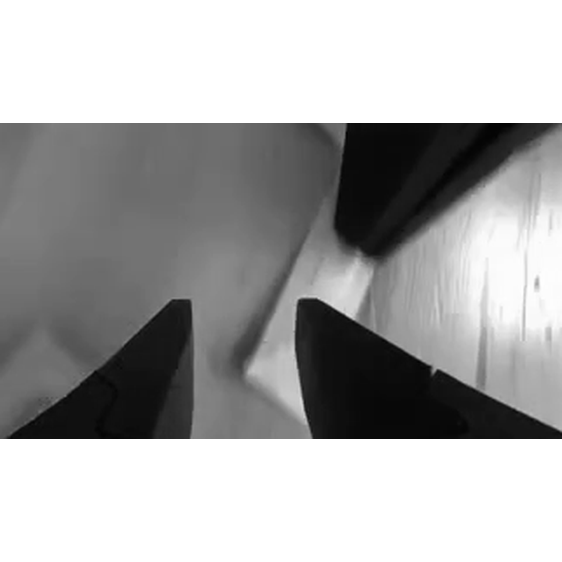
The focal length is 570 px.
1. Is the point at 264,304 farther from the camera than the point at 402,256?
no
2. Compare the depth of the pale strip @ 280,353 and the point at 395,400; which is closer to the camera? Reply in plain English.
The point at 395,400 is nearer.
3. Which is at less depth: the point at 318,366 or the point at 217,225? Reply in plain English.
The point at 318,366 is nearer the lens.
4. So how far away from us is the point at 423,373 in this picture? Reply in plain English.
Looks like 3.1 inches.
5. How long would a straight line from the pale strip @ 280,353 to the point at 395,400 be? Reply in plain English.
I get 2.3 inches.
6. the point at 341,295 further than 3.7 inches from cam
yes
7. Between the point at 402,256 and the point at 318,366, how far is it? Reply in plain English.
Around 2.8 inches, point to point.
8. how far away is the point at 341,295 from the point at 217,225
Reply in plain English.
Around 1.4 inches.
